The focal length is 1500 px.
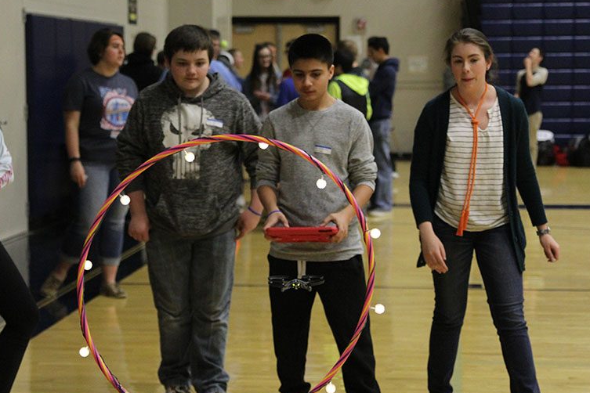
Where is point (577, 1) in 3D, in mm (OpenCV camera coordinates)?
(4972, -3446, 26445)

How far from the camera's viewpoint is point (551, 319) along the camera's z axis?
943 cm

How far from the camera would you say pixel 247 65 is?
28732mm

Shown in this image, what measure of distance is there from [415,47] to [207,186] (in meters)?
21.4

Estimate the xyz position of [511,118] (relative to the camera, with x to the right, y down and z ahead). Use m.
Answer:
(0.87, -0.31, 6.02)

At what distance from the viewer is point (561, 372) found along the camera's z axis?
774cm

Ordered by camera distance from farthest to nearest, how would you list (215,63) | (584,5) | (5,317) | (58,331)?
(584,5) > (215,63) > (58,331) > (5,317)

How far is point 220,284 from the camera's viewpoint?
6.51 m

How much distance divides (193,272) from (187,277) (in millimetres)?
33

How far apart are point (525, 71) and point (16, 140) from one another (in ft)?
30.3

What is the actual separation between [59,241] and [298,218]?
8.18m

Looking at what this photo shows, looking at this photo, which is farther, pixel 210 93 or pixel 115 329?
pixel 115 329

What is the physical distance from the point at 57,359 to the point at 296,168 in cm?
268

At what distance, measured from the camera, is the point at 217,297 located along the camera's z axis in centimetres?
650

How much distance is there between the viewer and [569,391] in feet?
23.7

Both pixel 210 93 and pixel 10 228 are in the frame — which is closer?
pixel 210 93

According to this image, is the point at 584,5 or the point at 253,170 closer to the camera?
the point at 253,170

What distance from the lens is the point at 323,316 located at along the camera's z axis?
31.8 ft

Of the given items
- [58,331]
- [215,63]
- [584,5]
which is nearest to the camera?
[58,331]

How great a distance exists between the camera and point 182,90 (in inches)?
249

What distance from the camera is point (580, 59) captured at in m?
26.5

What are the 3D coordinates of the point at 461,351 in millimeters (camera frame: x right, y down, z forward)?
(925, 866, 8351)

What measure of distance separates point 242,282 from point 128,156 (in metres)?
4.89
